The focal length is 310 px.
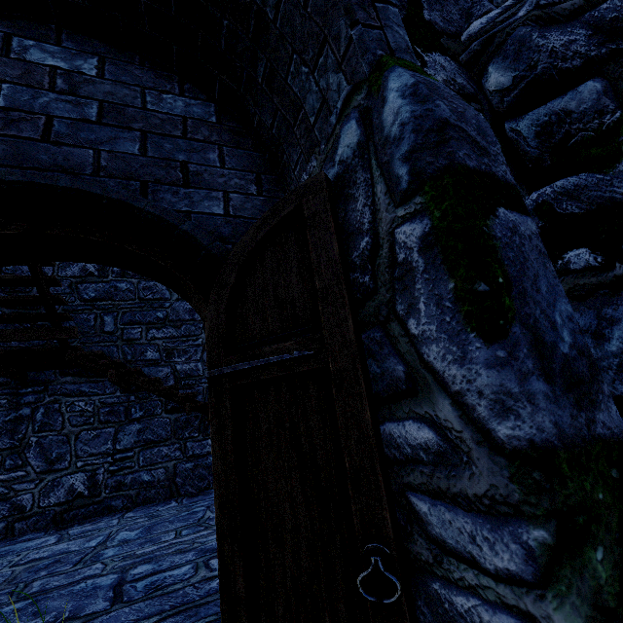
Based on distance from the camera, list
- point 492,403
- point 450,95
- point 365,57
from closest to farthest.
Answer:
point 492,403 → point 450,95 → point 365,57

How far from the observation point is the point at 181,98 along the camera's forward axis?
7.04ft

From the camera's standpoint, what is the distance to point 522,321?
0.85m

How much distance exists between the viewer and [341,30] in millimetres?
1357

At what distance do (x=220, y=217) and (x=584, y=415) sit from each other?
1.94 metres

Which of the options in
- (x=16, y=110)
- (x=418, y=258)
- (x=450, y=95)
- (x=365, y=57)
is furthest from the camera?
(x=16, y=110)

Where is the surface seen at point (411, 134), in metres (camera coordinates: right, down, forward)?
(0.34, -0.61, 1.07)

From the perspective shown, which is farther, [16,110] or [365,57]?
[16,110]

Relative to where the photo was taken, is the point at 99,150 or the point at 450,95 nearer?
the point at 450,95

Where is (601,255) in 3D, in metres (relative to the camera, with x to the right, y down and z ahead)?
(1.15, -0.22, 1.24)

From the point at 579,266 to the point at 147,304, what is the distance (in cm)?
884

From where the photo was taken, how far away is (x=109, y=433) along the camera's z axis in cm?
709

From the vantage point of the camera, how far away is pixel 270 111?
6.48ft

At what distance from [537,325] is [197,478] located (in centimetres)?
836

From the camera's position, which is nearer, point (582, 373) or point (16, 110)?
point (582, 373)

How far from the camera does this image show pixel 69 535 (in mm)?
5578

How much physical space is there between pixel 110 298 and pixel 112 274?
2.22 feet

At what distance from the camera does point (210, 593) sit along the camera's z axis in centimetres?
306

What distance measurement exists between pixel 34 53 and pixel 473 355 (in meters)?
2.87

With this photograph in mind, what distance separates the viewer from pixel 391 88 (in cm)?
117

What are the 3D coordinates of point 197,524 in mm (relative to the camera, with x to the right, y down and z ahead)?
(-1888, 3510, 5141)

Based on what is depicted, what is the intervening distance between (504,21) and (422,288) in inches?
63.6

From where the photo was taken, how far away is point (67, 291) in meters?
7.66
